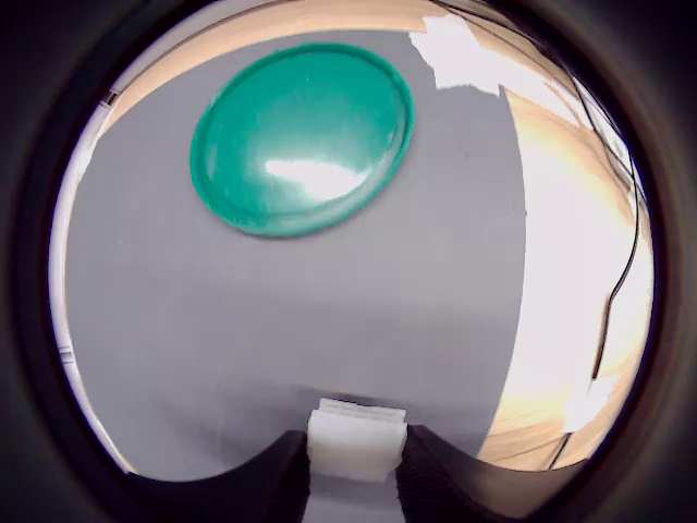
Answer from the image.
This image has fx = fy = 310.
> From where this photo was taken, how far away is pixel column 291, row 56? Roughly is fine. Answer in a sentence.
From where the picture was taken, pixel column 291, row 56 is about 96 mm away.
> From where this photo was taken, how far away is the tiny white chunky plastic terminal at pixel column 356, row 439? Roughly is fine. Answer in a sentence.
From where the picture was taken, the tiny white chunky plastic terminal at pixel column 356, row 439 is about 71 mm away.
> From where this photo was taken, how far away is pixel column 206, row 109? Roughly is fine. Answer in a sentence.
From where the picture was taken, pixel column 206, row 109 is about 96 mm away.
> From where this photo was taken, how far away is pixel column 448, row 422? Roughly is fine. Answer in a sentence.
From where the picture was taken, pixel column 448, row 422 is about 91 mm away.
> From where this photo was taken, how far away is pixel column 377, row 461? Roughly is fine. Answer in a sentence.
From where the picture was taken, pixel column 377, row 461 is about 70 mm away.
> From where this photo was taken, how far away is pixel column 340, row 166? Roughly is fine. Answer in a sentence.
From where the picture was taken, pixel column 340, row 166 is about 94 mm away.
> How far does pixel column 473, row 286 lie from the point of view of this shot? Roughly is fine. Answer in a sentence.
Along the camera's viewing axis, pixel column 473, row 286 is 91 mm out.
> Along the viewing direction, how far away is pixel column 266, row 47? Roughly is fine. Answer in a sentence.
Measured from the camera, pixel column 266, row 47 is 104 mm away.
